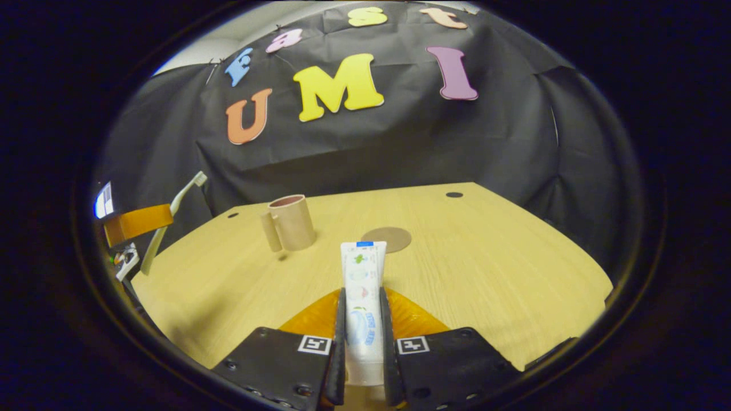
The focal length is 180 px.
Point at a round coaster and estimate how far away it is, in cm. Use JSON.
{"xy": [392, 234], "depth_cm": 34.4}
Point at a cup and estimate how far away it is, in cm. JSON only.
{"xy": [285, 220], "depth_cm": 30.7}
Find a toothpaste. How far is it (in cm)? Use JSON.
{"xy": [364, 254], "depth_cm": 14.7}
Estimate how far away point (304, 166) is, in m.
0.71
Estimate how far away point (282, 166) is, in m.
0.72
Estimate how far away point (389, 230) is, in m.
0.36
